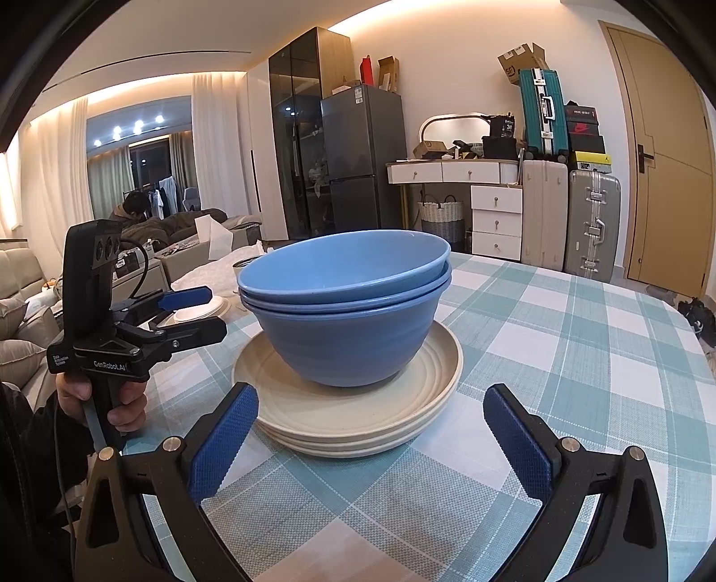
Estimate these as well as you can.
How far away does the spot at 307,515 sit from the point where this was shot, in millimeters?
Somewhere near 152 mm.
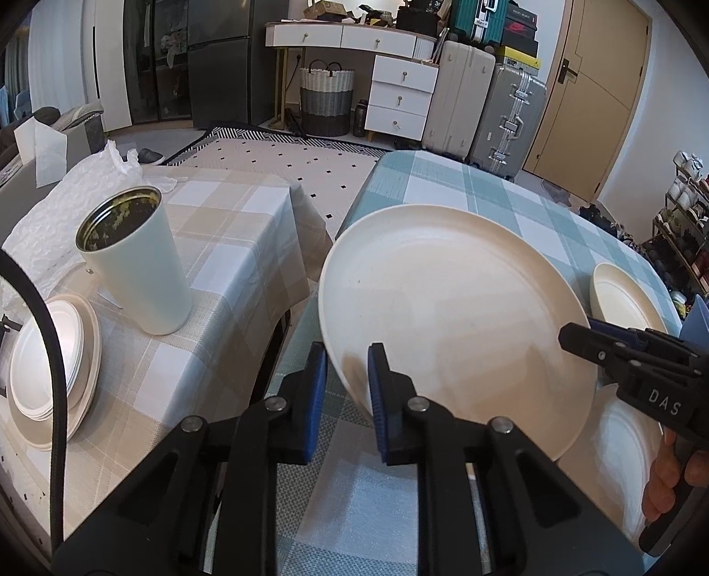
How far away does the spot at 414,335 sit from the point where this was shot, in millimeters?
Somewhere near 177 mm.
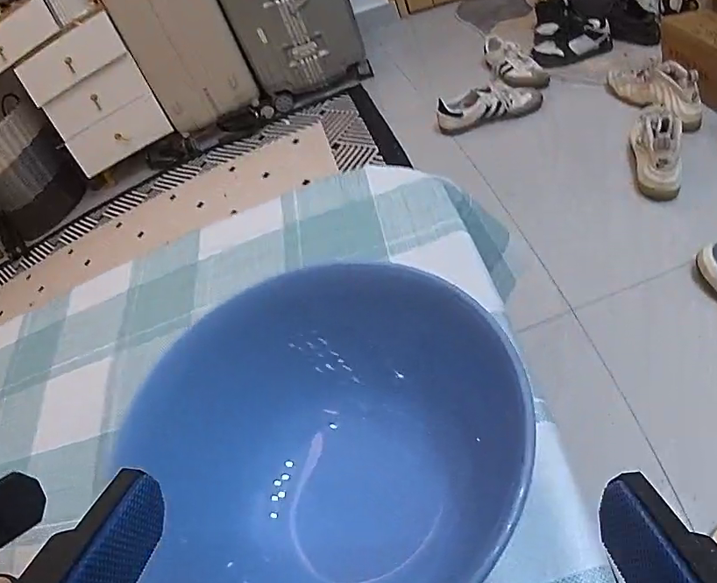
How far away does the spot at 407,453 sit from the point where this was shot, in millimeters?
Somewhere near 259 mm.
